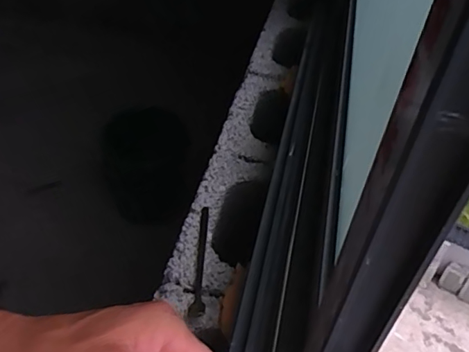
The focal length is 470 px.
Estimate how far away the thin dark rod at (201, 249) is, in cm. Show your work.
Endpoints: (208, 207), (193, 318)
Real size ≈ 10.9 cm
Size in pixels = √((208 - 193)² + (318 - 207)²) = 112 px
Depth = focal length · real size / size in pixels = 470 · 10.9 / 112 = 45.7 cm
